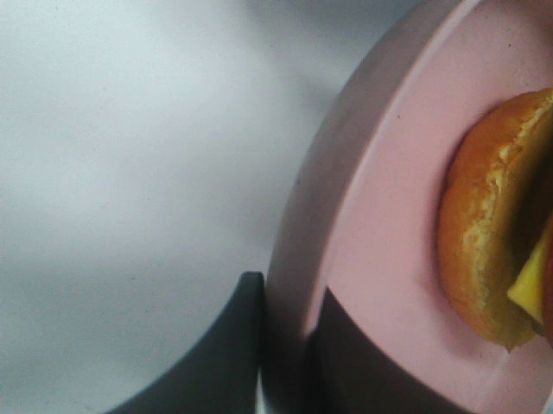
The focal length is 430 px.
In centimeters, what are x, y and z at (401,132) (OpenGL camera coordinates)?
(3.9, 1.8, -13.6)

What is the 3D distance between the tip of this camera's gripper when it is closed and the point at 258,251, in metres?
0.156

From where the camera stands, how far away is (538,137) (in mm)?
143

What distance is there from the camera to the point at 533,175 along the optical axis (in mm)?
146

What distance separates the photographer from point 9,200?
19.4 cm

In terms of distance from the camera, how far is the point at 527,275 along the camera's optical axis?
0.133 metres

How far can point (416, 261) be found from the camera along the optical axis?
15.3 cm

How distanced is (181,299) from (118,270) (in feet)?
0.139

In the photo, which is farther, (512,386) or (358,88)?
(512,386)

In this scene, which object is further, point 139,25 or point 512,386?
point 139,25

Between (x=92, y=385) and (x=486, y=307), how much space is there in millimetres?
202

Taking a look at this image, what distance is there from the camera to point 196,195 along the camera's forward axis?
243 millimetres

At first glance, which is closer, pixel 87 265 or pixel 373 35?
pixel 87 265

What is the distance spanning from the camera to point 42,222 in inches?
8.00

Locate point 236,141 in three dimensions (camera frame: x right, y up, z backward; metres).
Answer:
(-0.023, 0.028, -0.249)

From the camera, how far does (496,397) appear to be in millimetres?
177

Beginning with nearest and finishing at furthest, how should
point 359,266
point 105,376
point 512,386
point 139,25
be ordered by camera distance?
1. point 359,266
2. point 512,386
3. point 139,25
4. point 105,376

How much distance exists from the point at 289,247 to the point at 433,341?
98 mm

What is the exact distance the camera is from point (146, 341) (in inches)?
9.71

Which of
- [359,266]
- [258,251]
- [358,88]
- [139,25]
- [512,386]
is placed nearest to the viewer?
[358,88]

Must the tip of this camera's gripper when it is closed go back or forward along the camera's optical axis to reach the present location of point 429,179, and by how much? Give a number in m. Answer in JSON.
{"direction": "forward", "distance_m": 0.029}

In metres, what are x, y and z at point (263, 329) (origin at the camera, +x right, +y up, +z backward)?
(-0.003, -0.031, -0.097)

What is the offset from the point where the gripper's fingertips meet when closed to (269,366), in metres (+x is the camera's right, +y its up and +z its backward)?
(-0.002, -0.007, 0.027)

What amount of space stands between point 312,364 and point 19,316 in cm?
18.2

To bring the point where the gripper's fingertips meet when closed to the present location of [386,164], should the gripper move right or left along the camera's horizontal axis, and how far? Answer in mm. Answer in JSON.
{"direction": "right", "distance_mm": 34}

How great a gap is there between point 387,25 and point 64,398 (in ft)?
0.966

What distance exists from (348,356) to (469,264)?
85mm
